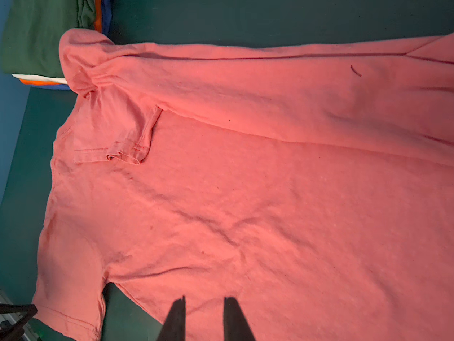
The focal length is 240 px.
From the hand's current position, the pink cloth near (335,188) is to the right.
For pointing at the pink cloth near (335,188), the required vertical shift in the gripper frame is down.
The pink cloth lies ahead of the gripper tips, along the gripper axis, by 13.8 cm.
